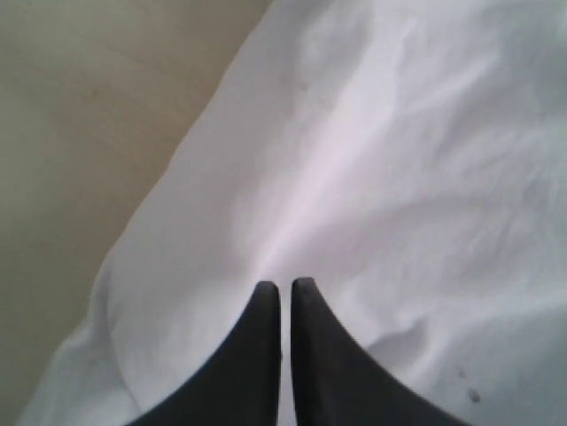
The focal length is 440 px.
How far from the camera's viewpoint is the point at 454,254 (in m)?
0.167

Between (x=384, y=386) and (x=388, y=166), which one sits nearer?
(x=384, y=386)

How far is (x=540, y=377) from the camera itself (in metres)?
0.150

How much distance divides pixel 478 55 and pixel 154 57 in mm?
145

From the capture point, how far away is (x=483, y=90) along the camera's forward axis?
170 mm

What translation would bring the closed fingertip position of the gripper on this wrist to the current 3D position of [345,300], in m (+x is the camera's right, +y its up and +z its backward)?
(0.023, -0.009, -0.052)

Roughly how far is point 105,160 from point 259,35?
9.3cm

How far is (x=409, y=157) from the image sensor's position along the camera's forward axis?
0.577 ft

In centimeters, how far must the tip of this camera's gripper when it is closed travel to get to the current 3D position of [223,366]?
4.5

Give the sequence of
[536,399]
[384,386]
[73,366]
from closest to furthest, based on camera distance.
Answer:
[384,386] → [536,399] → [73,366]

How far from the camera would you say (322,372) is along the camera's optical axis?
7.4 centimetres

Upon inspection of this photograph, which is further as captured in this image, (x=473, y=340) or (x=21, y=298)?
(x=21, y=298)

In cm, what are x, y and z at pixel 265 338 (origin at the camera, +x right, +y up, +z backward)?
(-0.3, -2.9, -8.6)

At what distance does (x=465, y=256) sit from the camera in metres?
0.165

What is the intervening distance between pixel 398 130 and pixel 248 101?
0.065m

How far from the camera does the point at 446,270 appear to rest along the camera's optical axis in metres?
0.167

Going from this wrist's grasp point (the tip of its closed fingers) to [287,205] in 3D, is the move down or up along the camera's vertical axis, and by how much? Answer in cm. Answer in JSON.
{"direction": "up", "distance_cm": 2.8}

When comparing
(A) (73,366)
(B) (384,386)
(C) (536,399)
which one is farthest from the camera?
(A) (73,366)

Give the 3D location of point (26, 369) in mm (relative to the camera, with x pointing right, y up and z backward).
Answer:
(-118, -81, -202)

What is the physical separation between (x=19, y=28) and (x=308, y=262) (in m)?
0.201

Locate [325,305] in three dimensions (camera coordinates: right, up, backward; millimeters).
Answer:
(10, -26, -100)

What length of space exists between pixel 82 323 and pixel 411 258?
0.147m

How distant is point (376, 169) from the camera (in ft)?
0.587

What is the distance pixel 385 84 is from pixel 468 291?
86mm

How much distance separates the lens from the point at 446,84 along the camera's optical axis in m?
0.174

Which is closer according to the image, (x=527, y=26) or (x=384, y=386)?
(x=384, y=386)

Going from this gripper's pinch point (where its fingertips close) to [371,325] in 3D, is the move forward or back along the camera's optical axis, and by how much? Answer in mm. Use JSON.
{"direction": "forward", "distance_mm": 48}
